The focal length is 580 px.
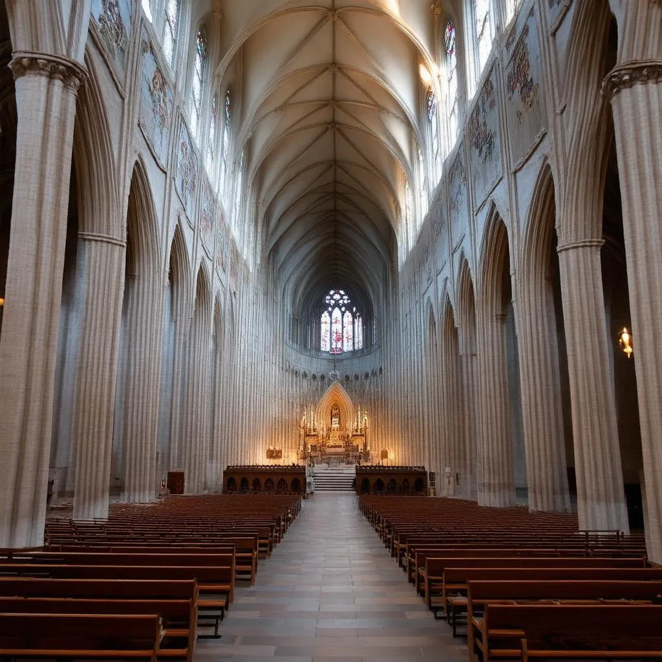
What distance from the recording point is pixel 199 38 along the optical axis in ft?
75.6

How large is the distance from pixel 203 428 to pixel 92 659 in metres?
21.3

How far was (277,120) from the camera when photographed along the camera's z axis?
3216 centimetres

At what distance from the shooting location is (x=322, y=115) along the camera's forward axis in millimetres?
33656

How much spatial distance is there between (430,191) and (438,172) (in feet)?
5.12

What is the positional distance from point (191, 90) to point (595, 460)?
18352 millimetres

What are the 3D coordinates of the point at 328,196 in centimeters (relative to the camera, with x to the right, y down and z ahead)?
(-22, -995, 4331)

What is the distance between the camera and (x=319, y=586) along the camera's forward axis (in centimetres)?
722

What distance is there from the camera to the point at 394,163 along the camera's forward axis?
119ft

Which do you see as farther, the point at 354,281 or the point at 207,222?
the point at 354,281

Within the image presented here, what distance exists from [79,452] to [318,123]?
26.6 metres

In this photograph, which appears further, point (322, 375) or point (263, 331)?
point (322, 375)

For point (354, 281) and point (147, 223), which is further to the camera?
point (354, 281)

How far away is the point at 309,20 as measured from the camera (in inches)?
1025

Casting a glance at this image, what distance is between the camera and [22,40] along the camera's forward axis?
32.5ft

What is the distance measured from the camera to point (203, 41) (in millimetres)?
23469

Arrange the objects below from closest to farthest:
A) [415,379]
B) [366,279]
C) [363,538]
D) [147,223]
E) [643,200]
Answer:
[643,200]
[363,538]
[147,223]
[415,379]
[366,279]

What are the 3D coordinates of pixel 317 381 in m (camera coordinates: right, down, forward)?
(-1.27, 4.65, 53.53)

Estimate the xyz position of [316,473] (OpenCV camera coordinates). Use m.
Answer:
(-0.91, 8.95, 36.66)

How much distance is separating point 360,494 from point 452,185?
14.2 meters

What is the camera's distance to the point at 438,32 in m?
24.8

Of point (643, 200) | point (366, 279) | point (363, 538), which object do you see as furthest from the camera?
point (366, 279)

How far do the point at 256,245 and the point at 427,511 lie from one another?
28.0m
